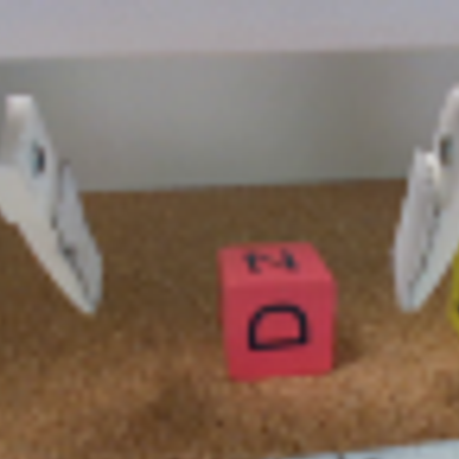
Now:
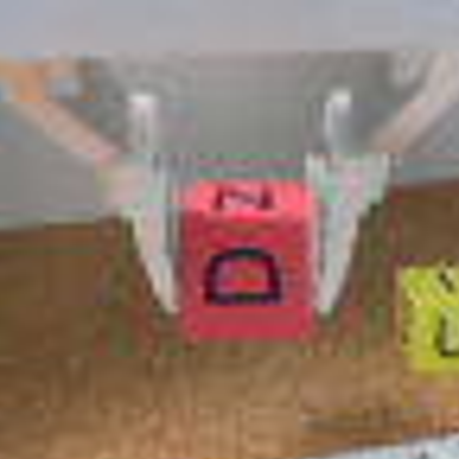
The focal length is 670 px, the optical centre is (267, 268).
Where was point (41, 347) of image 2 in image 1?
[18, 309]
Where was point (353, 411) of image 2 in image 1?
[410, 396]
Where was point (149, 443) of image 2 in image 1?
[149, 420]
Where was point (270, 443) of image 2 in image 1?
[306, 427]
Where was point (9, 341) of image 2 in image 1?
out of view
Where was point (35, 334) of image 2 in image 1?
[12, 296]
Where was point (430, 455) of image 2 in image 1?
out of view
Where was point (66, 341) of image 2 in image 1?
[50, 304]
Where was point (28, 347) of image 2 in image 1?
[3, 309]
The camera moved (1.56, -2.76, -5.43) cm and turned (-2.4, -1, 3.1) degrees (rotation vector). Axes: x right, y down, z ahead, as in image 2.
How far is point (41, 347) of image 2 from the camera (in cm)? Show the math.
In image 1: (18, 309)
Lens distortion: small
With the camera's turn undone = (18, 309) rotated by (2.4, 1, -3.1) degrees = (34, 294)
Disparity in y = 294 − 347 = -53 px
Pixels from centre = 294 − 268 = 26 px
Depth = (focal length × move down − pixels from centre × move ahead) ÷ disparity = (670 × (-2.76) − 26 × (-5.43)) ÷ (-53) = (-1849.2 − (-141.18)) ÷ (-53) = -1708.02 ÷ (-53) = 32.2 cm
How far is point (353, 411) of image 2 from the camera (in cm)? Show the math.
In image 1: (410, 396)
Lens distortion: small
With the camera's turn undone = (410, 396) rotated by (2.4, 1, -3.1) degrees = (427, 359)
Disparity in x = 427 − 353 = 74 px
Pixels from centre = 427 − 267 = 160 px
Depth = (focal length × move right − pixels from centre × move ahead) ÷ disparity = (670 × 1.56 − 160 × (-5.43)) ÷ 74 = (1045.2 − (-868.8)) ÷ 74 = 1914 ÷ 74 = 25.9 cm
